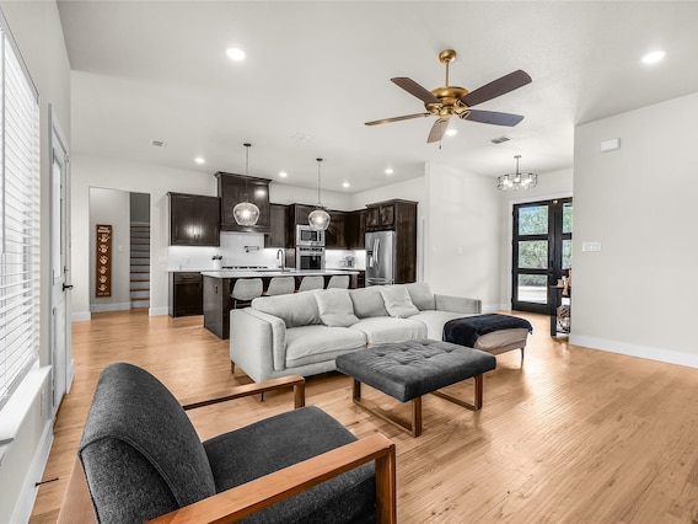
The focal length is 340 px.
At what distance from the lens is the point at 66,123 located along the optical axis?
10.2ft

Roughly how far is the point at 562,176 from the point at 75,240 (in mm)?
8921

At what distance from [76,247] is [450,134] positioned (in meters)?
6.44

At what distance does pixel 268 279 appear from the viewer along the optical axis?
17.8ft

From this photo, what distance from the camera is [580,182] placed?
4.43 meters

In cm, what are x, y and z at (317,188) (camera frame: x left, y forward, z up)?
(78, 877, 185)

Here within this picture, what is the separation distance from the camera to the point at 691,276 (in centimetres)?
355

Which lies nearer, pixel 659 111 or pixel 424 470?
pixel 424 470

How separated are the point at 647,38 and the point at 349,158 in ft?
13.8

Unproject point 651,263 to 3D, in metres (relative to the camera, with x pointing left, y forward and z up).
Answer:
(-3.51, 3.83, -0.02)

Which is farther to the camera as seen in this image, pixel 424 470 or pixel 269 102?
pixel 269 102

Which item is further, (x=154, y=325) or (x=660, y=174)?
(x=154, y=325)

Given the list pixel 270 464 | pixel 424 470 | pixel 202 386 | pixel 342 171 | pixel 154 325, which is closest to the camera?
pixel 270 464

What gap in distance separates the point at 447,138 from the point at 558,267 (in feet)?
11.7

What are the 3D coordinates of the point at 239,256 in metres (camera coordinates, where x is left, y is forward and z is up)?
(2.40, 7.70, 0.12)

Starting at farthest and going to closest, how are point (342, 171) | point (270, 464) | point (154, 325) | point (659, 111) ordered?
1. point (342, 171)
2. point (154, 325)
3. point (659, 111)
4. point (270, 464)

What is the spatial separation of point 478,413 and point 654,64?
3476mm

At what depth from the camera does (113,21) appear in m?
2.69

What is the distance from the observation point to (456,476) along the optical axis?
1795 millimetres

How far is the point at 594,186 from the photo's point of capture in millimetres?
4313

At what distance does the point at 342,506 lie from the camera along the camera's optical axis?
3.60ft

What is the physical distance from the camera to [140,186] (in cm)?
671

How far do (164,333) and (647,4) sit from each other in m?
6.26
